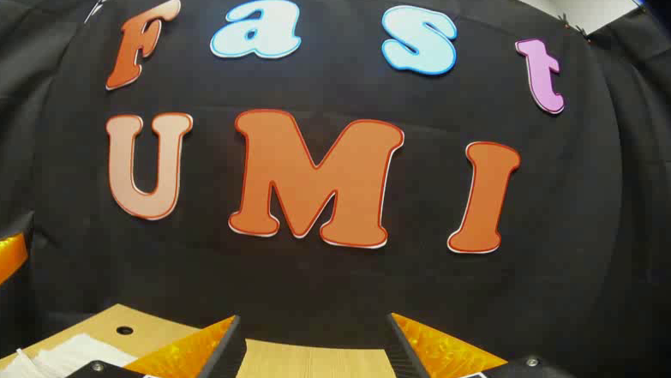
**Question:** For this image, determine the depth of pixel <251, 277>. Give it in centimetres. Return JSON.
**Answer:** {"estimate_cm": 58.5}

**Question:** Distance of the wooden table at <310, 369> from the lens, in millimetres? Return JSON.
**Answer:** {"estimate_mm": 524}

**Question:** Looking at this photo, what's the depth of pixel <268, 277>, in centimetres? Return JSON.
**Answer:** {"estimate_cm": 58.7}

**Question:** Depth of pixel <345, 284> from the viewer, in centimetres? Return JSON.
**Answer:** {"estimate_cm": 60.0}

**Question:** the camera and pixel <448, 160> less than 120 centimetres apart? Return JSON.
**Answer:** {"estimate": true}

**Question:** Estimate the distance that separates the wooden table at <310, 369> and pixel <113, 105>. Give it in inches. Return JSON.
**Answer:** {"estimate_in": 35.9}

